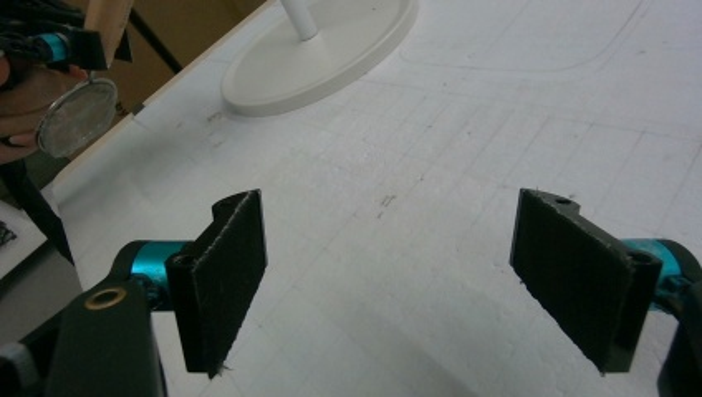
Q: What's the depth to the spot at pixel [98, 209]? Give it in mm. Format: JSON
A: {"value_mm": 331}
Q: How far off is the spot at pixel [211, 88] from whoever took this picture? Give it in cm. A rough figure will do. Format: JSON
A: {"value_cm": 41}
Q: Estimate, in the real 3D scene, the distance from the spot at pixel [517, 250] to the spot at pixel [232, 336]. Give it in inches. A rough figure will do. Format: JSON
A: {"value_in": 3}
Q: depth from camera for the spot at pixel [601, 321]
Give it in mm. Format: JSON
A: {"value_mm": 69}
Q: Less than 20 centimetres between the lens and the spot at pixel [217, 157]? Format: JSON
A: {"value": false}
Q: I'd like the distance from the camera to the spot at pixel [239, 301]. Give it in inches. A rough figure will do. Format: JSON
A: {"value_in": 3}
